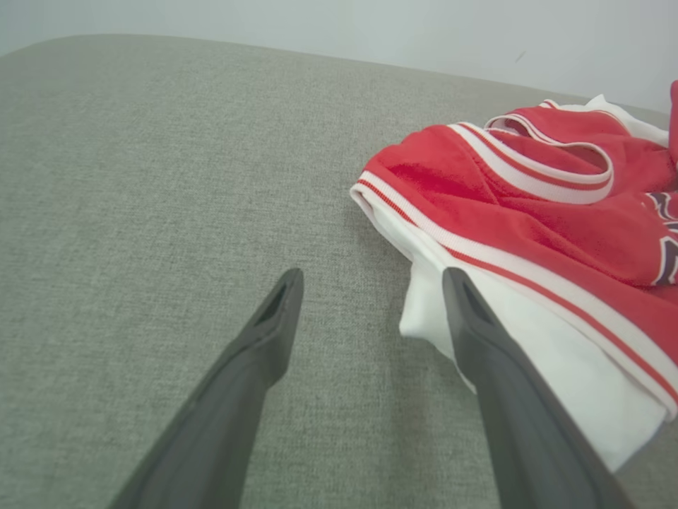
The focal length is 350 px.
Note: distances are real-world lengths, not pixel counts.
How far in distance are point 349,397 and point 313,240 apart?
0.243ft

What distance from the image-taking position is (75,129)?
218 mm

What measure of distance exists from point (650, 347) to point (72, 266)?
0.24 meters

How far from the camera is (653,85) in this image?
0.53m

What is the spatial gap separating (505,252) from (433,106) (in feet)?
0.59

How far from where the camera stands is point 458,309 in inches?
3.37

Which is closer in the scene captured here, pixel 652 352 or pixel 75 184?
pixel 652 352

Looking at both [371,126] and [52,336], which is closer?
[52,336]

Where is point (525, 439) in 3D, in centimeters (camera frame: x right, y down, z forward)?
(3.3, 3.3, 5.6)

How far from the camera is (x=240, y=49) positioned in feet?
1.16

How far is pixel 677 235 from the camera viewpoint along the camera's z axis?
0.15 meters

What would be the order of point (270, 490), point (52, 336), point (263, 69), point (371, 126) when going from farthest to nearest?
point (263, 69) > point (371, 126) > point (52, 336) > point (270, 490)

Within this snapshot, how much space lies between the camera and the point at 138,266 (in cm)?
15.2

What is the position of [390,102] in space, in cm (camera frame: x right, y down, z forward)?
(4.2, -12.2, 27.4)

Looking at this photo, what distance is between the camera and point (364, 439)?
11.7 centimetres

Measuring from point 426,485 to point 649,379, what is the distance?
9.3 centimetres

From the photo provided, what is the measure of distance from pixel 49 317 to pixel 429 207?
16.1 cm

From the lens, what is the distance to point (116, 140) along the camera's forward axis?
20.9 centimetres

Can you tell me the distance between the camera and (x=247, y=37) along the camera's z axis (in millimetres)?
533

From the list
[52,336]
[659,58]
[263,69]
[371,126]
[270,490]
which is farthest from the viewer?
[659,58]

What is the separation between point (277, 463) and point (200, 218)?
114 mm

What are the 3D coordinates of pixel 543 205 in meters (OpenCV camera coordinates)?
(0.100, -0.024, 0.158)
